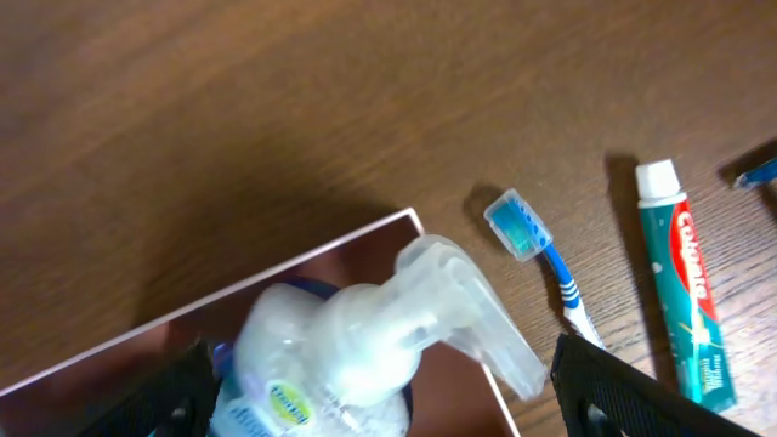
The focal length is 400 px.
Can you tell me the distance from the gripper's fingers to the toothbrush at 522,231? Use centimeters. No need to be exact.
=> 14
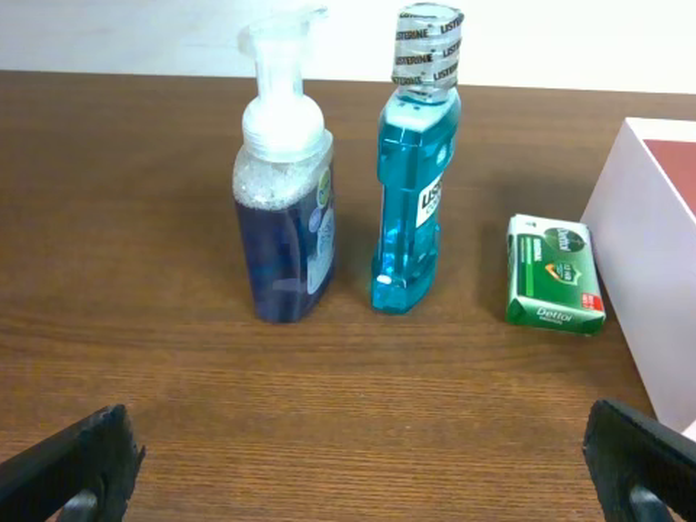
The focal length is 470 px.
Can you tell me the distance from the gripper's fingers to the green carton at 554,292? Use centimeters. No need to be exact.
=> 23
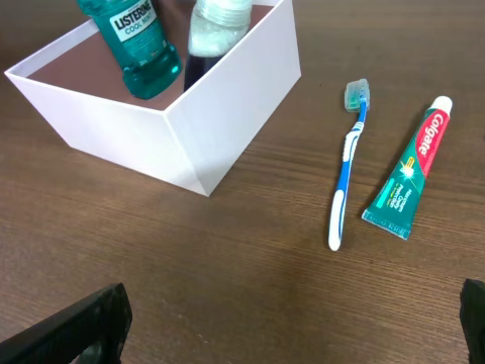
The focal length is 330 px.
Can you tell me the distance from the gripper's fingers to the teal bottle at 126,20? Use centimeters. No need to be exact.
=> 35
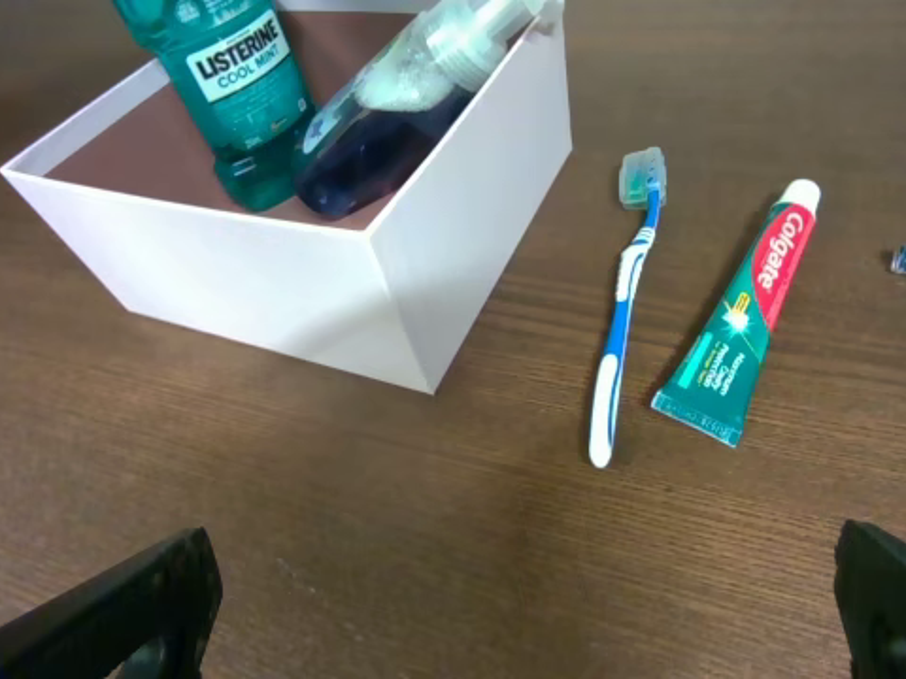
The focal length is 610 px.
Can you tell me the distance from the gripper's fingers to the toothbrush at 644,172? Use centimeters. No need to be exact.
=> 27
